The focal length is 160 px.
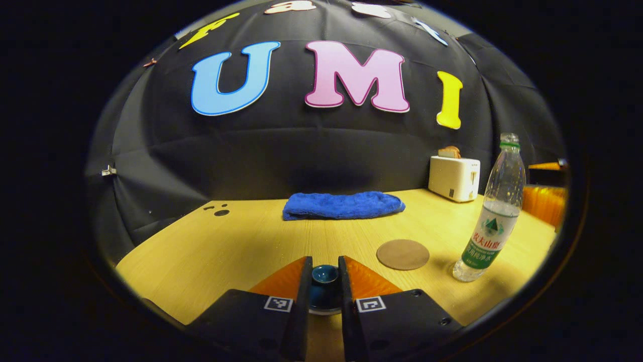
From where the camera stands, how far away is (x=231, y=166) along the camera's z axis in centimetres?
46.5

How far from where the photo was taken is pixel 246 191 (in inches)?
20.59

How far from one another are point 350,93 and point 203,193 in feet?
2.133

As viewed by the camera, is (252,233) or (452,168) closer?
(252,233)

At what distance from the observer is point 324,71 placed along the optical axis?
1.162 feet

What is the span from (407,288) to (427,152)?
1.767ft

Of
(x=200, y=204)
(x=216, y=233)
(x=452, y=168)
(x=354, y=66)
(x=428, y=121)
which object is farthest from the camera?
(x=200, y=204)

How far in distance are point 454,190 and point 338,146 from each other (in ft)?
1.394

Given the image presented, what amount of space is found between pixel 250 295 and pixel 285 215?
34.8 cm

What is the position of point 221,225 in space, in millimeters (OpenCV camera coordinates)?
(-268, 129, 357)

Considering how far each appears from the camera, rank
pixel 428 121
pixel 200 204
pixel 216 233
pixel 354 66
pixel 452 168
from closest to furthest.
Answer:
pixel 216 233 < pixel 354 66 < pixel 452 168 < pixel 428 121 < pixel 200 204

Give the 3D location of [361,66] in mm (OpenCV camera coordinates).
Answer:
(123, -404, 351)

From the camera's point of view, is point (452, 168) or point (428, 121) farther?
point (428, 121)

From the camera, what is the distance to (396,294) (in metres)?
0.063

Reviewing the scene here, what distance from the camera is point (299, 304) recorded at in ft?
0.218

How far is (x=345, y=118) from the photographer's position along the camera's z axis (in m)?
0.427

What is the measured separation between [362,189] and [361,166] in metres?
0.098

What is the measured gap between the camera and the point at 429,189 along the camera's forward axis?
0.549m

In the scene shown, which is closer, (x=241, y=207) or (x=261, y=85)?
(x=261, y=85)

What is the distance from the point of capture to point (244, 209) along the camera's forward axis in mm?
474

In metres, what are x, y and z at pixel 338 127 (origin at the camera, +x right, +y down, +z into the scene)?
(0.049, -0.183, 0.439)

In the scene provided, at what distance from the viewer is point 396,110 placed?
1.364 feet

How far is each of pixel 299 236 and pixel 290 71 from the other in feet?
1.622
